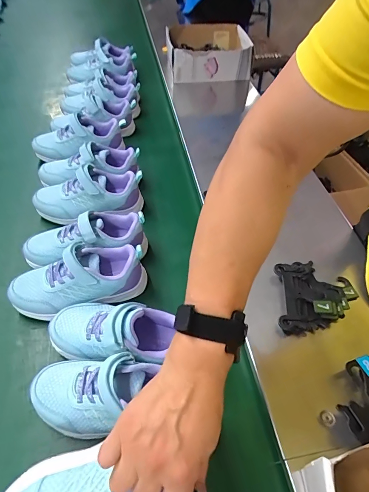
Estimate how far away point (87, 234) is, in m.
0.480
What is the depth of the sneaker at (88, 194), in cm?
59.0
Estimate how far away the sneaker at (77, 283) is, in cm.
47.2
